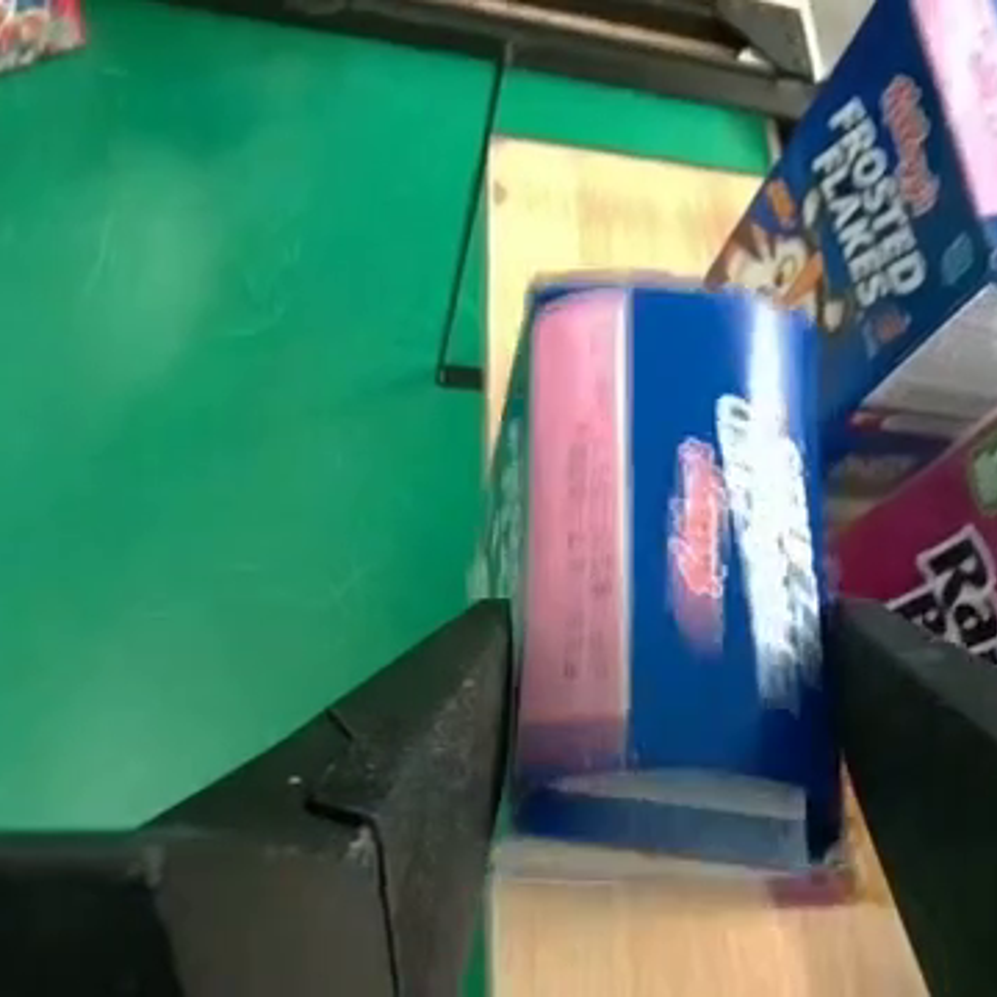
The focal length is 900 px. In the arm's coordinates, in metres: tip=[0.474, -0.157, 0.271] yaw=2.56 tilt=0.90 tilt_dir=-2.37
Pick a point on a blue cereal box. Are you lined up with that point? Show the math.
Blue cereal box: pixel (663, 569)
Spot straight below the gripper: (694, 646)
Gap right in the picture ≈ -0.007 m
Gap up in the picture ≈ 0.004 m
Picture right, in the arm's axes = (cos(yaw), sin(yaw)) = (cos(2.56), sin(2.56)) = (-0.836, 0.549)
Picture up, in the arm's axes = (-sin(yaw), cos(yaw)) = (-0.549, -0.836)
Move = gap right * picture right + gap up * picture up = -0.007 * (-0.836, 0.549) + 0.004 * (-0.549, -0.836) = (0.004, -0.007) m
New position = tip + move = (0.474, -0.157) + (0.004, -0.007) = (0.478, -0.164) m
Distance to move = sqrt(0.004^2 + (-0.007)^2) = 0.008 m
Lined up (within 0.02 m)? 0.008 < 0.02, so yes
